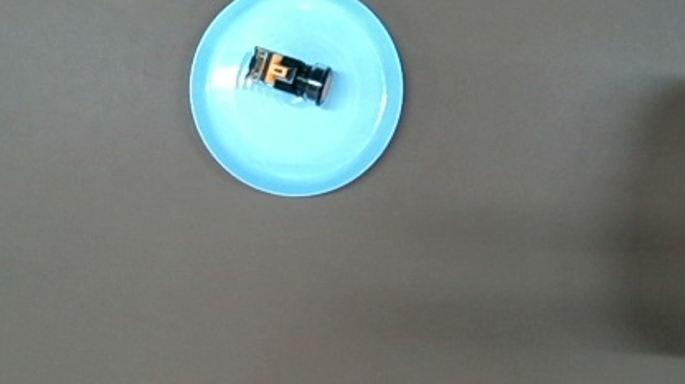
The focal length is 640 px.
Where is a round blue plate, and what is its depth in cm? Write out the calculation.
Position in the image: (288, 147)
Endpoints: (190, 88), (401, 88)
Apparent size = 401 - 190 = 211 px
True size ~ 18.5 cm
Distance = focal length * true size / apparent size = 640 * 18.5 / 211 = 56.1 cm
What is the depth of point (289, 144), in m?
0.573
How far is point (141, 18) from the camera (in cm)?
57.0
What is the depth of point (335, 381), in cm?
60.2
